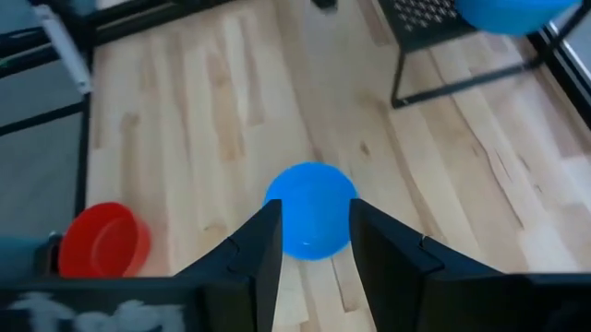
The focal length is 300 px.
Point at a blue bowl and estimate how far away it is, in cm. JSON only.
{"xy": [315, 190], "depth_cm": 40.5}
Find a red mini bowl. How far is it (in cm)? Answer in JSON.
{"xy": [105, 243], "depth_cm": 44.4}
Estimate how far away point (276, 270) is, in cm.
8.9
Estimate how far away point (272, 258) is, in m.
0.081
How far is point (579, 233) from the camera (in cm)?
34.4
